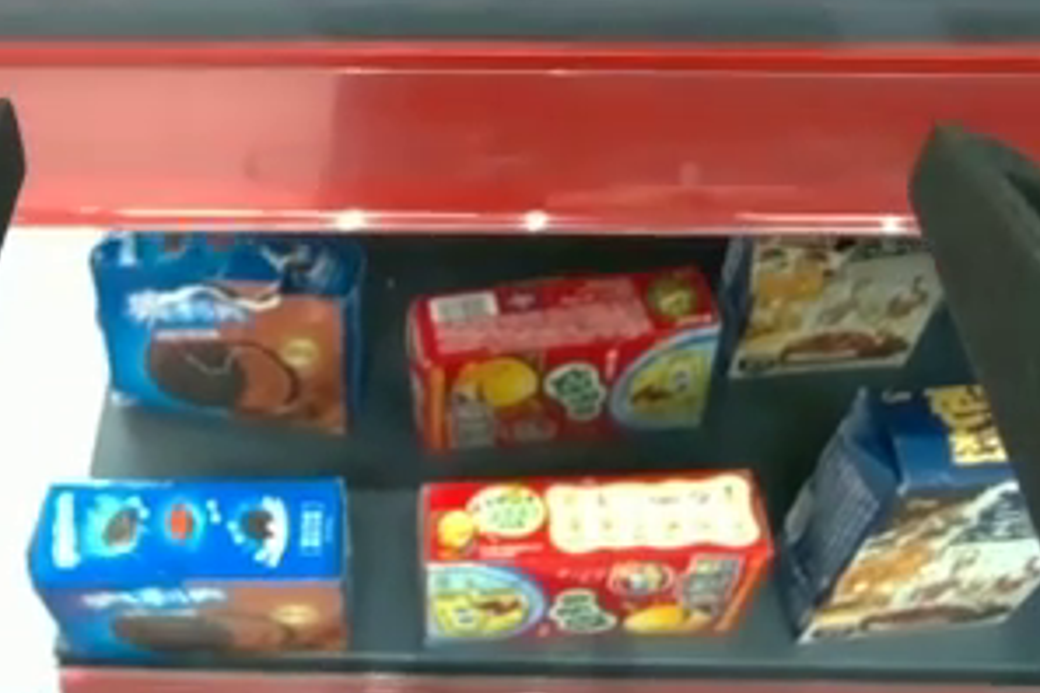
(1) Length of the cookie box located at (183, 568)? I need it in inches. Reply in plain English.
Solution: The span of the cookie box located at (183, 568) along its longest direction is 4.9in.
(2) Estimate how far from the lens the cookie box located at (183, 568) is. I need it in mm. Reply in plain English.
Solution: The camera sees the cookie box located at (183, 568) at a depth of 460mm.
